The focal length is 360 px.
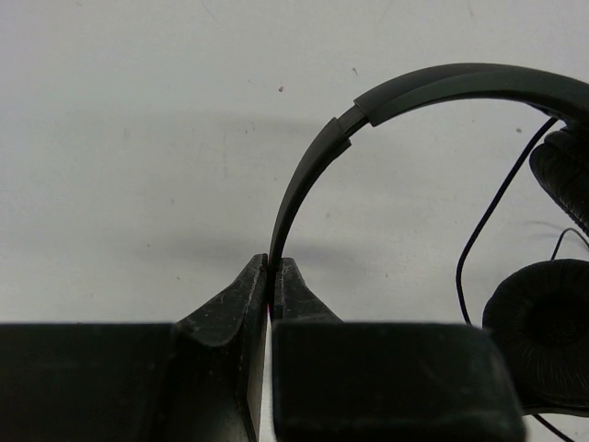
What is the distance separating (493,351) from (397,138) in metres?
0.410

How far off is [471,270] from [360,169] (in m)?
0.163

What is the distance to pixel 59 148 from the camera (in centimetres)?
39.3

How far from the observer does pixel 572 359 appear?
0.150m

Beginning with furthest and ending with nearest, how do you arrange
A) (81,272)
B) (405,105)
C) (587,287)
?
(81,272) > (587,287) > (405,105)

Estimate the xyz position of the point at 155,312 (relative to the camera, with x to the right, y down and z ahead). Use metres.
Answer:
(-0.135, 0.090, 0.366)

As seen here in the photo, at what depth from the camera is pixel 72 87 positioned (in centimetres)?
40.7

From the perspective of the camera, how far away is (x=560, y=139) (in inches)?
4.99

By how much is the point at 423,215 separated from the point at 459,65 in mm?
319

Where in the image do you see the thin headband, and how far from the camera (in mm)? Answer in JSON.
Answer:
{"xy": [311, 175], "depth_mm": 111}

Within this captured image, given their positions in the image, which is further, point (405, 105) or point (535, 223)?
point (535, 223)

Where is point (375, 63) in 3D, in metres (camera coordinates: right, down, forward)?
(0.106, -0.193, 0.431)

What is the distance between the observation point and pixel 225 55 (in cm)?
42.3

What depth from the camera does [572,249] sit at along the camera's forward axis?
15.75 inches

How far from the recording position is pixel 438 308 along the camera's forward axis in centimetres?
38.1

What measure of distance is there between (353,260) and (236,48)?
0.925ft

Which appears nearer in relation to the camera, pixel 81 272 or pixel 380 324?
pixel 380 324

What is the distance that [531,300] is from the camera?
0.166m
